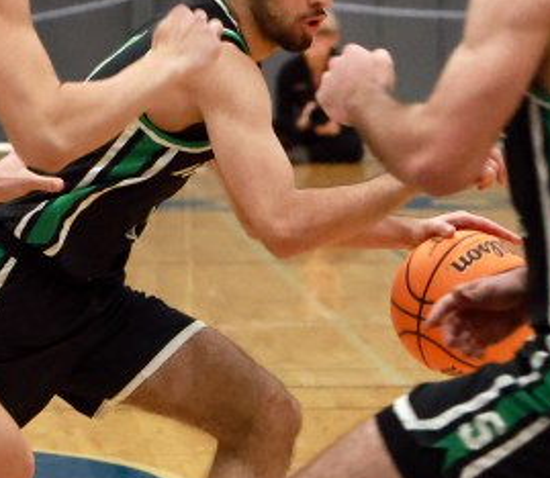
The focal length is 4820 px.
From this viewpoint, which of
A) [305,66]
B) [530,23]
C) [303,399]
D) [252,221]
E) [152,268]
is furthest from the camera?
[305,66]

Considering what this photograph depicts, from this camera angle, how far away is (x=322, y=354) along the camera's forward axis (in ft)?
64.5

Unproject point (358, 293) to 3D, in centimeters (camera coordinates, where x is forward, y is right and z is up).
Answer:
(2344, 41, -26)

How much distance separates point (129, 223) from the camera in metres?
10.1

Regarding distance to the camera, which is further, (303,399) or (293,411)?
(303,399)

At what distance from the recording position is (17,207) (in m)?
10.2

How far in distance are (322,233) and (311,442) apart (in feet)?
24.3

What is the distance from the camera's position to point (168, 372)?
10.2 metres

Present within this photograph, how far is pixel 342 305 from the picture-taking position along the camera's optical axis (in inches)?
889

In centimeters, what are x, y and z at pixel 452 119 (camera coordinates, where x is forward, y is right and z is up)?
(711, 26, 18)

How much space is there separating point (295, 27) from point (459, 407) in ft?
8.81

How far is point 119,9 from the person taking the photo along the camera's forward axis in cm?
3959

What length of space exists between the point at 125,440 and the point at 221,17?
665 centimetres

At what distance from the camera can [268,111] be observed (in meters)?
9.44

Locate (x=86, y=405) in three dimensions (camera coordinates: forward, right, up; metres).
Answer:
(10.54, -0.41, -0.36)

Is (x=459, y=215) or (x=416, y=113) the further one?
(x=459, y=215)

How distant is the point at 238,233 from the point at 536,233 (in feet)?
67.2

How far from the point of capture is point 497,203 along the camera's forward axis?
3044 cm

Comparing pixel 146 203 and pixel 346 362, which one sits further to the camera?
pixel 346 362

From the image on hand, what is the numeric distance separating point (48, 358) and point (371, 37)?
96.1ft

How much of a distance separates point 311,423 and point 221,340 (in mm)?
6292

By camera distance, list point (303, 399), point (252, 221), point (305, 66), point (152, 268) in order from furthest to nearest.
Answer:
1. point (305, 66)
2. point (152, 268)
3. point (303, 399)
4. point (252, 221)

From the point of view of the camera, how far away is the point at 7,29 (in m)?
8.26
